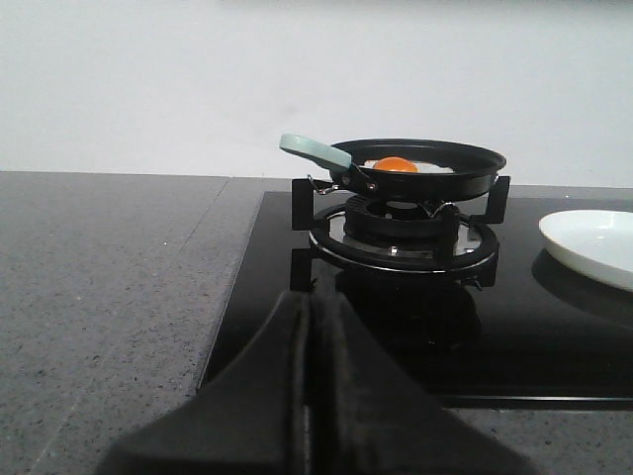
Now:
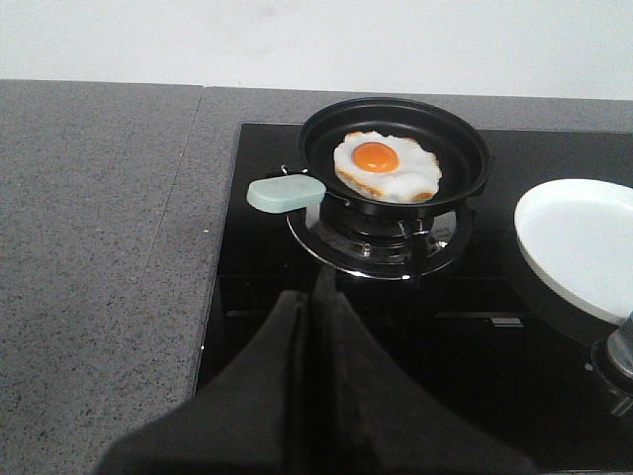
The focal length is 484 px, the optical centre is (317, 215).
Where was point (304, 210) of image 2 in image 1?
[328, 224]
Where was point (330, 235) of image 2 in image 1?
[355, 243]
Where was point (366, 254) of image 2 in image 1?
[393, 252]
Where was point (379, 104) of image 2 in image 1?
[394, 144]
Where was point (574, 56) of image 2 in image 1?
[568, 146]
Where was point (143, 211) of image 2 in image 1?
[169, 237]
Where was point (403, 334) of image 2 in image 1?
[440, 308]
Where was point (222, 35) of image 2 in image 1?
[250, 130]
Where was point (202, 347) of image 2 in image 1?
[223, 313]
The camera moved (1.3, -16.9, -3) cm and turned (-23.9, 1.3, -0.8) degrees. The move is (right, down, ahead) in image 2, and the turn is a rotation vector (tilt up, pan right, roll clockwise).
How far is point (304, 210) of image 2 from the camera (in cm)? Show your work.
In image 1: (328, 224)
Lens distortion: small
Corrected for the turn = (328, 224) rotated by (23.9, -1.3, 0.8) degrees = (319, 11)
Parallax in y = 11 - 210 = -199 px
Pixels from centre = 11 - 215 = -204 px
Depth = (focal length * move down - pixels from centre * move ahead) / parallax = (484 * (-16.9) - (-204) * (-3)) / (-199) = (-8179.6 - 612) / (-199) = -8791.6 / (-199) = 44.2 cm
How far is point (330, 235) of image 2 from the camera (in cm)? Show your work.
In image 1: (355, 243)
Lens distortion: small
Corrected for the turn = (355, 243) rotated by (23.9, -1.3, 0.8) degrees = (347, 34)
Parallax in y = 34 - 235 = -201 px
Pixels from centre = 34 - 215 = -181 px
Depth = (focal length * move down - pixels from centre * move ahead) / parallax = (484 * (-16.9) - (-181) * (-3)) / (-201) = (-8179.6 - 543) / (-201) = -8722.6 / (-201) = 43.4 cm
